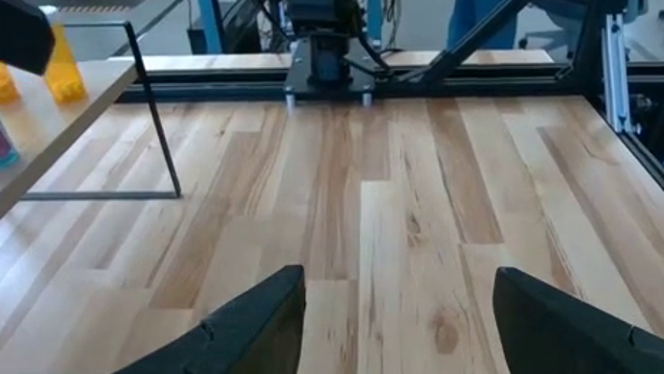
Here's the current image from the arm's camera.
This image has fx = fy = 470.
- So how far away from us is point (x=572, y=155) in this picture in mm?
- 522 mm
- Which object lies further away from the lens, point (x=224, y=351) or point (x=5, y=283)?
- Point (x=5, y=283)
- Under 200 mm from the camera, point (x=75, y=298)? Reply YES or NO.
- NO
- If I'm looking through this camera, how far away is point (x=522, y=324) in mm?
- 88 mm
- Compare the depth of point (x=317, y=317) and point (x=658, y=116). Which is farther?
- Point (x=658, y=116)
